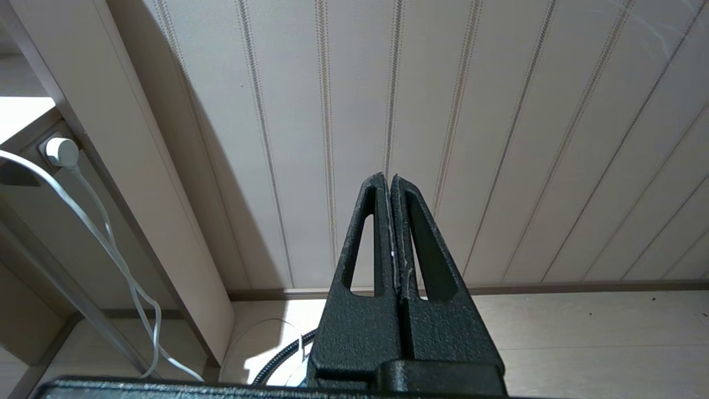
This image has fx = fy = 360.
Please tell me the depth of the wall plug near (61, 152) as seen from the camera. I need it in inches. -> Roughly 16.0 inches from the viewpoint.
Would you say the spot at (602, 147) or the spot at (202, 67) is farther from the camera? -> The spot at (602, 147) lies farther out.
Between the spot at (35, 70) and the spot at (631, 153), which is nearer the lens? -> Going with the spot at (35, 70).
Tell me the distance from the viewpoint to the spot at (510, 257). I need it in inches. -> The depth is 34.9 inches.
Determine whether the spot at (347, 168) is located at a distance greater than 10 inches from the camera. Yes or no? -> Yes
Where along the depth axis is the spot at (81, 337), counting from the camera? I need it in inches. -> The spot at (81, 337) sits about 35.9 inches away.
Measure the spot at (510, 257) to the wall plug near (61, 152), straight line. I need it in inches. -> ~35.3 inches
